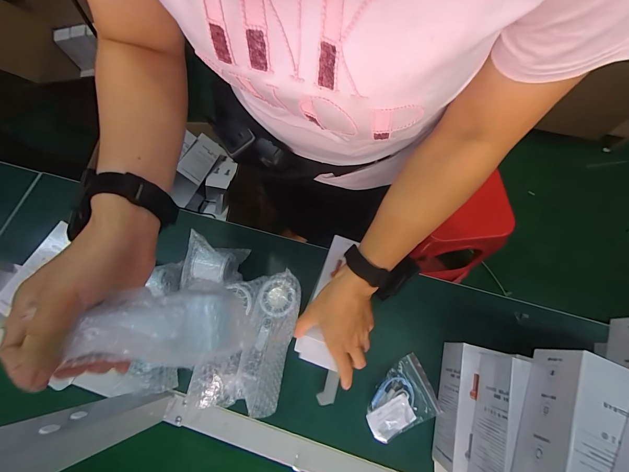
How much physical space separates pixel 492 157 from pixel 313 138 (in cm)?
18.4

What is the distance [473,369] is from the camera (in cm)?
40.3

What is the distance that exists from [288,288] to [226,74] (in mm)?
305

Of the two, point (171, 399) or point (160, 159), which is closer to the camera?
point (160, 159)

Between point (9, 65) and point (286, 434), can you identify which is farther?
point (9, 65)

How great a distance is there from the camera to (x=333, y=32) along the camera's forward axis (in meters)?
0.167

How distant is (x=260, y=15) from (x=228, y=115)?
231 mm

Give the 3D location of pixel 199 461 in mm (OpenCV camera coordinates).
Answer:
(-208, 409, 528)

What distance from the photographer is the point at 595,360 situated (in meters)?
0.274

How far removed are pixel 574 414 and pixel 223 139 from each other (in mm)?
478

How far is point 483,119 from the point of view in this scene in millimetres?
262

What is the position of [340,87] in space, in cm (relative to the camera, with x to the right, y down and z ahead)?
(1.7, -9.5, 18.7)

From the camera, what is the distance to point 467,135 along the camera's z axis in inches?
11.16

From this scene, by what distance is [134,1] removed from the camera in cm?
26.3

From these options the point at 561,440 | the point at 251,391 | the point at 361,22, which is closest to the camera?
the point at 361,22

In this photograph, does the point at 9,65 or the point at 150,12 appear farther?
the point at 9,65

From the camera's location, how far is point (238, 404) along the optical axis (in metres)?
0.447

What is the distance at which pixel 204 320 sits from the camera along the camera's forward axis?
0.274 m

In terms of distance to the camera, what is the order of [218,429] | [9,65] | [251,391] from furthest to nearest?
[9,65], [218,429], [251,391]

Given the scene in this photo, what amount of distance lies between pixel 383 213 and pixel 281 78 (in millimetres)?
207

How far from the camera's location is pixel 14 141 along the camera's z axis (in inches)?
41.82

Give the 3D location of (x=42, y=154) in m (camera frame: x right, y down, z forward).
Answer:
(-1.095, -0.329, 1.174)

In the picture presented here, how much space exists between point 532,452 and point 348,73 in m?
0.380
